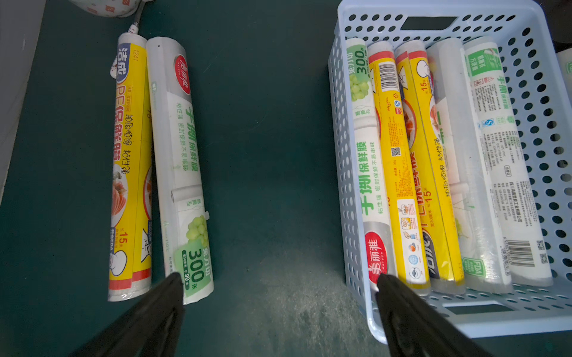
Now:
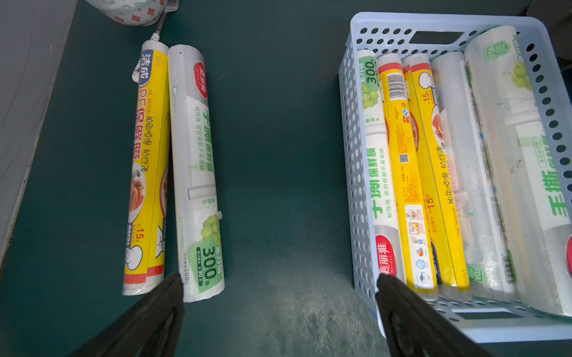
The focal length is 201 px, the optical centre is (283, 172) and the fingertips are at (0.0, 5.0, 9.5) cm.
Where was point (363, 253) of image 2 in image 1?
[353, 250]
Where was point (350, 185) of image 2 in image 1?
[341, 180]
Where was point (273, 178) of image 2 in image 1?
[262, 175]
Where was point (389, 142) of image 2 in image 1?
[380, 135]
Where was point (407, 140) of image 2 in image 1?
[400, 132]
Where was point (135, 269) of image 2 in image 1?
[120, 275]
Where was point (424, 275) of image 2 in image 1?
[416, 270]
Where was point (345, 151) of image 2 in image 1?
[335, 146]
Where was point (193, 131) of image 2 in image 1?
[175, 130]
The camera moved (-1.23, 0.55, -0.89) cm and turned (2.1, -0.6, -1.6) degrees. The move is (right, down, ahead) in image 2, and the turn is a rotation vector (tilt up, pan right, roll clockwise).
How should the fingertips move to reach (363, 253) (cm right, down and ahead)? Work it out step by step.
In image 1: (353, 250)
Lens distortion: small
Corrected for the turn = (353, 250) rotated by (-2.1, 0.6, 1.6) degrees = (354, 261)
Shift in x = 354 − 363 = -9 px, too small to triangulate
Estimated depth ≈ 22.2 cm
Right of the camera ≈ 8.9 cm
Down from the camera ≈ 8.4 cm
Offset = (right, down, depth) − fingertips = (8.9, 8.4, 22.2) − (0.0, 5.0, 9.5) = (8.9, 3.4, 12.7) cm
Is that point where the fingertips would close? no
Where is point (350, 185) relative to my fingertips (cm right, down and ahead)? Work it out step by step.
In image 1: (341, 180)
Lens distortion: small
Corrected for the turn = (341, 180) rotated by (-2.1, 0.6, 1.6) degrees = (343, 189)
Shift in x = 343 − 350 = -7 px, too small to triangulate
Estimated depth ≈ 26.2 cm
Right of the camera = (x − centre x) × depth / focal length = (350 − 283) × 26.2 / 201 = 8.7 cm
Down from the camera = (y − centre y) × depth / focal length = (185 − 172) × 26.2 / 201 = 1.7 cm
Offset = (right, down, depth) − fingertips = (8.7, 1.7, 26.2) − (0.0, 5.0, 9.5) = (8.7, -3.3, 16.7) cm
Is that point where the fingertips would close? no
